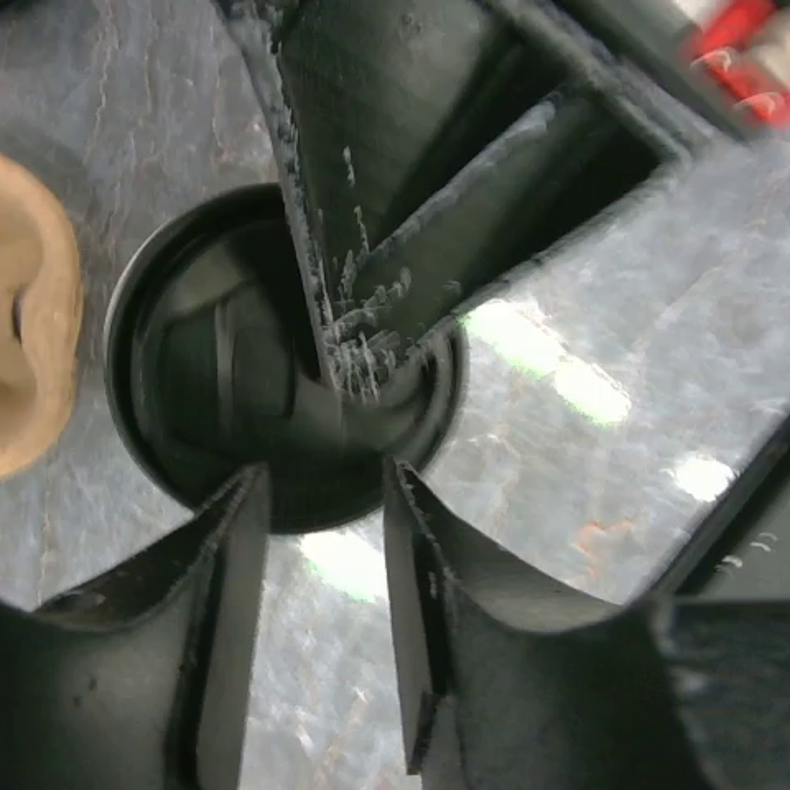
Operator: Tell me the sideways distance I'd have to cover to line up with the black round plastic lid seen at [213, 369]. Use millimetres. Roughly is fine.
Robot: 25 millimetres to the left
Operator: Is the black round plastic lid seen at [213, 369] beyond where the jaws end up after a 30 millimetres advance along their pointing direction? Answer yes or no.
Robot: no
